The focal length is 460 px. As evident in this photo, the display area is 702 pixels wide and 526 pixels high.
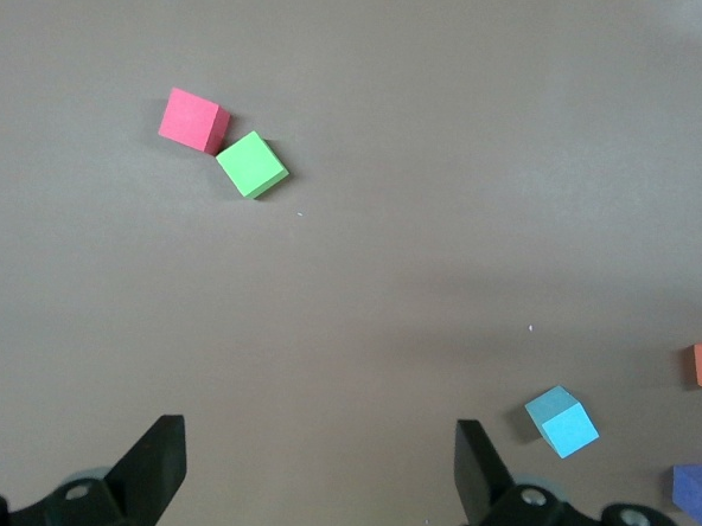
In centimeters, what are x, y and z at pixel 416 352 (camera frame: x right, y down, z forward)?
(9.4, 12.8, 65.5)

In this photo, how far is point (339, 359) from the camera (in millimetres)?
655

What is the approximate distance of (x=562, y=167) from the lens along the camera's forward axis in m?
0.631

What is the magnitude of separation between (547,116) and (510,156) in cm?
7.3

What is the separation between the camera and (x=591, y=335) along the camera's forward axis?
2.155 ft

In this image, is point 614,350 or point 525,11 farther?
point 614,350

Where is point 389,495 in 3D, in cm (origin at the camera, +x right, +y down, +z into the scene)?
(5.7, 34.8, 67.8)

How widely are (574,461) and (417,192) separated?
0.464m

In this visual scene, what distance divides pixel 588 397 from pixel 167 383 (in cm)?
61.2

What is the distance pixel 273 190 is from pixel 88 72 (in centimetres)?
28.7

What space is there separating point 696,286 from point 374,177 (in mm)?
487

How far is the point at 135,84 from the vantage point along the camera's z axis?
1.999 ft

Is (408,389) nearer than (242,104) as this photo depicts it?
No

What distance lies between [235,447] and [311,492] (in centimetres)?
13.2

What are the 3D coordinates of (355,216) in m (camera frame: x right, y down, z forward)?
(0.006, -0.064, 0.633)

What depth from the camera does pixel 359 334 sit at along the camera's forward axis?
651 mm

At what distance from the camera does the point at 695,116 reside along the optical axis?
0.628 m

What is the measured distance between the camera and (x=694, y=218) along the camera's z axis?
0.642 metres

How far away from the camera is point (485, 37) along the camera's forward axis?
0.611 metres

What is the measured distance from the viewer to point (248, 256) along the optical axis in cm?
63.7

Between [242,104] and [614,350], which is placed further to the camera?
[614,350]
